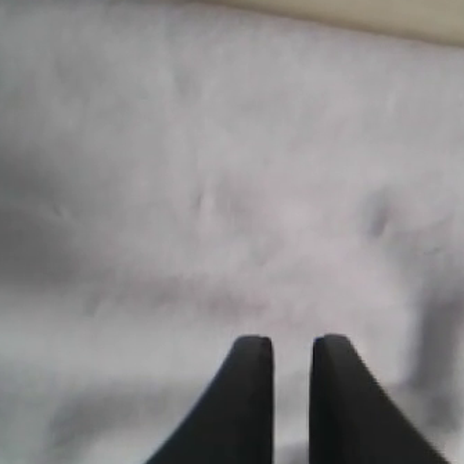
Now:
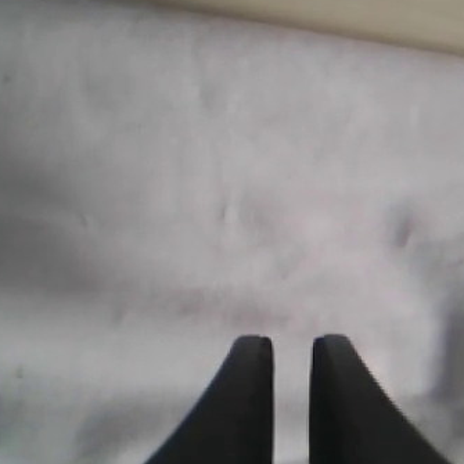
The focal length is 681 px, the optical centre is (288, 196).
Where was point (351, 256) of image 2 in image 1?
[327, 245]
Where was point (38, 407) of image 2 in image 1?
[10, 397]
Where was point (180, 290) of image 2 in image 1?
[155, 279]
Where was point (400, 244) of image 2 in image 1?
[377, 233]
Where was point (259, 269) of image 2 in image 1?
[235, 258]
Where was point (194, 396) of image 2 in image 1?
[169, 386]
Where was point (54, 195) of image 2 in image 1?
[26, 183]
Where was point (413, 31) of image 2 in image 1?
[391, 18]
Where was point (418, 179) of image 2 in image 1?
[395, 168]
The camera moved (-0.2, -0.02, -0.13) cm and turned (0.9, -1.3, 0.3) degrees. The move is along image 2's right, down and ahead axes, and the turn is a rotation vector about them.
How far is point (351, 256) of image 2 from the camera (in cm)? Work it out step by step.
Match in image 1: (327, 245)
Lens distortion: small
With the camera's turn undone = (327, 245) rotated by (-0.9, 1.3, -0.3) degrees = (343, 256)
Shift in x = 343 - 351 = -8 px, too small to triangulate
Depth by eye ≈ 16.9 cm
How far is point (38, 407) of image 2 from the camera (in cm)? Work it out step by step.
Match in image 1: (10, 397)
Lens distortion: small
With the camera's turn undone = (10, 397) rotated by (-0.9, 1.3, -0.3) degrees = (28, 408)
Shift in x = 28 - 38 = -10 px
Pixels from centre = 28 - 288 = -260 px
Depth = (focal length * move right - pixels from centre * move ahead) / shift = (681 * (-0.2) - (-260) * (-0.13)) / (-10) = (-136.2 - 33.8) / (-10) = -170 / (-10) = 17.0 cm
